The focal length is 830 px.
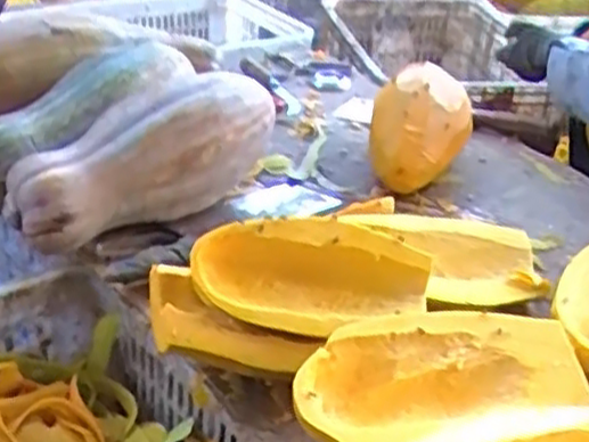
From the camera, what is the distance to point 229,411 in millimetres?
654

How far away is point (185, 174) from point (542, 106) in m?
0.645

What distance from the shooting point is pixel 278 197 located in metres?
0.935

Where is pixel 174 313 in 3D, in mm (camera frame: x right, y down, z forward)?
(-91, 70, 627)

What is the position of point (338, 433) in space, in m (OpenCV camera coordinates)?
(0.030, 0.145, 0.565)

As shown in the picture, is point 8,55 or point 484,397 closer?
point 484,397

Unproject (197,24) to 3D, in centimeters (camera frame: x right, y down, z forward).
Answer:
(-18.7, -37.9, 159.6)

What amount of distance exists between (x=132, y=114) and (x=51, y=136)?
0.095m

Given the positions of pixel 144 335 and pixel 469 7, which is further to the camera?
pixel 469 7

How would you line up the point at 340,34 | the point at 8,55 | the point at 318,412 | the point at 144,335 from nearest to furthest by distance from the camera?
the point at 318,412 → the point at 144,335 → the point at 8,55 → the point at 340,34

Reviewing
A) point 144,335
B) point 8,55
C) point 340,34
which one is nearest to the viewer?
point 144,335

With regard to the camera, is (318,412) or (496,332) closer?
(318,412)

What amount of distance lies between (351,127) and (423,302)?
43.8cm

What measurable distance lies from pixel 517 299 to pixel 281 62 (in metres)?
0.638

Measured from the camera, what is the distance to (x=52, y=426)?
28.71 inches

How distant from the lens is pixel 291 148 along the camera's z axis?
102.6 centimetres

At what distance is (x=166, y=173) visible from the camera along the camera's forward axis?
31.42 inches

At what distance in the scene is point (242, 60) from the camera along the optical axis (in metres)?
1.290

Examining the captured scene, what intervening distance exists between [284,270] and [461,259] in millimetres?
187

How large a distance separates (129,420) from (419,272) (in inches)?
12.25

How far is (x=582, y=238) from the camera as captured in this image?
93.5cm

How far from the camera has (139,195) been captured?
0.782 metres

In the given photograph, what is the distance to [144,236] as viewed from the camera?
84.2 cm
